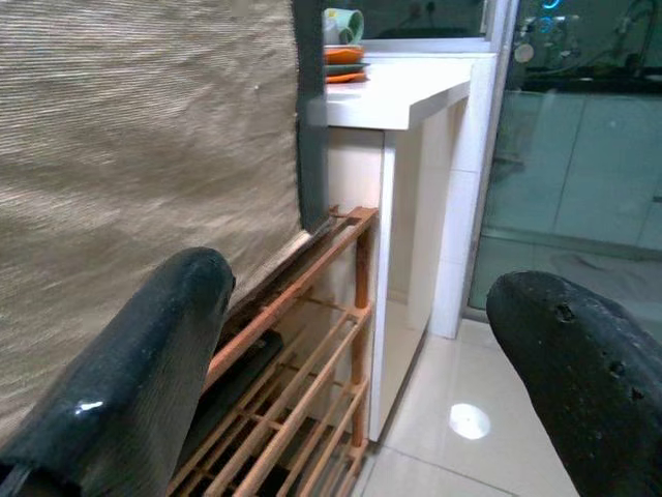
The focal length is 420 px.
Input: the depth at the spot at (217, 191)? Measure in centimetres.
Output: It's 32.2 centimetres away.
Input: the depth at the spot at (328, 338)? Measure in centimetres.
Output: It's 67.0 centimetres away.
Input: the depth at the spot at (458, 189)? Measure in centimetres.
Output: It's 101.3 centimetres away.
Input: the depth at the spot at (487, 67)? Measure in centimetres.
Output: It's 91.3 centimetres away.
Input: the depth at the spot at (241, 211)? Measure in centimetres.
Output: It's 35.5 centimetres away.
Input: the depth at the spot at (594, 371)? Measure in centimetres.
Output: It's 6.6 centimetres away.
